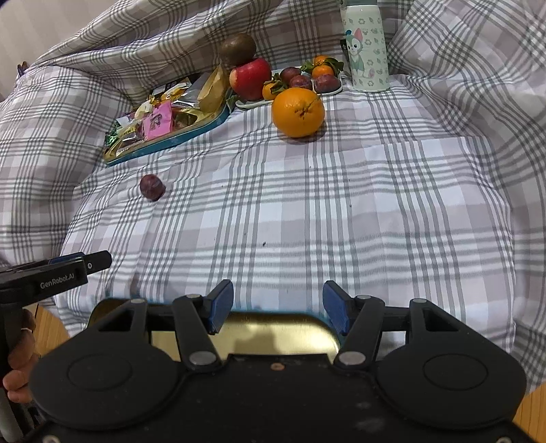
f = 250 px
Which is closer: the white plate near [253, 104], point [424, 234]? Pretty sure it's point [424, 234].
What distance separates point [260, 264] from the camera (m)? It's 0.242m away.
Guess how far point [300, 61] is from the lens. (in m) That's 0.443m.
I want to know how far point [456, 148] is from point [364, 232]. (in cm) I'd say 16.4cm.
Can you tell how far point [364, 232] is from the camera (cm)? Roughly 22.7cm from the viewpoint.
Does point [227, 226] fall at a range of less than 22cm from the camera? No.
